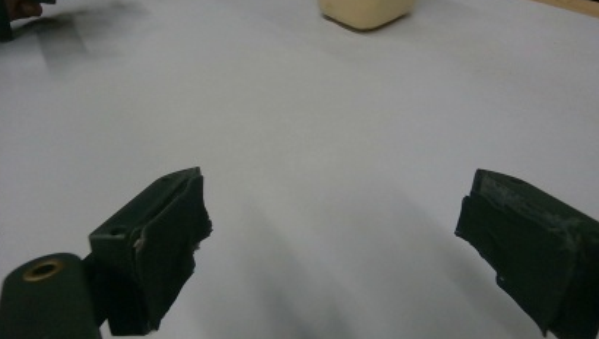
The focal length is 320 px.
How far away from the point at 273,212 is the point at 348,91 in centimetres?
12.4

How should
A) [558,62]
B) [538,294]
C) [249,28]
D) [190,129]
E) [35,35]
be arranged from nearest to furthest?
[538,294], [190,129], [558,62], [249,28], [35,35]

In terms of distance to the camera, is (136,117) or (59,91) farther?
(59,91)

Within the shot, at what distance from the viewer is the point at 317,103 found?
24.2 cm

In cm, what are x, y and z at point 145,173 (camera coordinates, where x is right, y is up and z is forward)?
(-10.0, -0.2, 20.7)

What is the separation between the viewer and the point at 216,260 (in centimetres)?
16.1

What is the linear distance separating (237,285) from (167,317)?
0.03 m

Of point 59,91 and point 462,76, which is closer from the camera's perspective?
point 462,76

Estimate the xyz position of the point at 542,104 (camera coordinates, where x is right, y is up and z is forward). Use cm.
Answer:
(17.3, 4.6, 22.3)

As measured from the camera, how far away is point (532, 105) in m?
0.22

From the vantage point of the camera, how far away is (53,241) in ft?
0.58

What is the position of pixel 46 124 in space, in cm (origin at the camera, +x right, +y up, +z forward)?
(-20.1, 3.5, 25.1)

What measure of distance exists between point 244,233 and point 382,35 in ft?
0.79

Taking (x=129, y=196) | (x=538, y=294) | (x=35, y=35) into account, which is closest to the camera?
(x=538, y=294)

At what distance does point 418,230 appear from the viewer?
0.16 metres

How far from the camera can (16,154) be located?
23.1 cm

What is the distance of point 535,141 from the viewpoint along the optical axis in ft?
0.66

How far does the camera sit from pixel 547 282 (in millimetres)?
66

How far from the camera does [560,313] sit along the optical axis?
0.07 metres

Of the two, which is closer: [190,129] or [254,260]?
[254,260]

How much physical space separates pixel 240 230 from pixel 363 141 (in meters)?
0.10

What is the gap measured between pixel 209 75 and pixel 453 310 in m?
0.25

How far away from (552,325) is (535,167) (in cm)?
15.1
